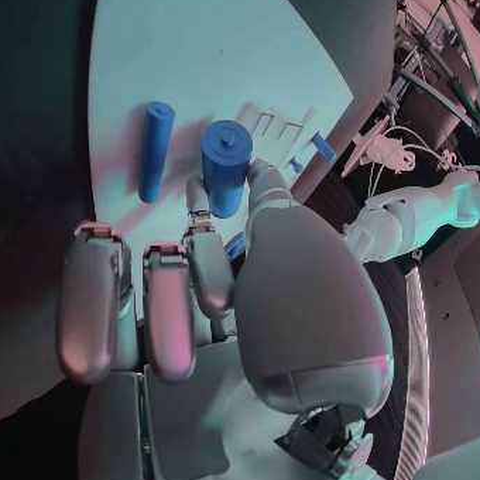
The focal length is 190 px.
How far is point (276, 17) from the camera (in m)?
0.089
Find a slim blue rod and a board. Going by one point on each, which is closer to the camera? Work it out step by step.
Slim blue rod: pixel (154, 150), depth ≈ 8.7 cm
Board: pixel (189, 20), depth ≈ 6.4 cm
Comparison: 6.4 < 8.7
Answer: board
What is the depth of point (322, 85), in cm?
18.5
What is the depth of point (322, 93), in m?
0.200
